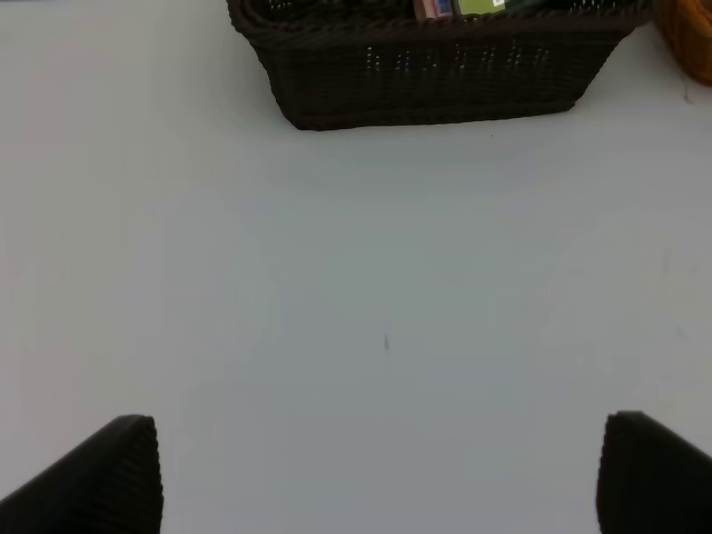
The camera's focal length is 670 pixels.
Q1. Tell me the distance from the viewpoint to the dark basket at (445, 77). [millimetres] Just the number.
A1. 484

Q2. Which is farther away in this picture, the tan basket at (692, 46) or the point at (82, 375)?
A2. tan basket at (692, 46)

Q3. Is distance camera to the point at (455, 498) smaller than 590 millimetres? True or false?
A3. true

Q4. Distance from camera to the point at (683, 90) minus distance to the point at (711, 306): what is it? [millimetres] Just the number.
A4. 118

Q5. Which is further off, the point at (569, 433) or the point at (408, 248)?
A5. point at (408, 248)

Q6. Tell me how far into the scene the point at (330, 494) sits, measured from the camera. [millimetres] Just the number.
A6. 362

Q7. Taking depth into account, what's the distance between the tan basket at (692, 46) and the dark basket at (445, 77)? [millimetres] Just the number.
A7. 214

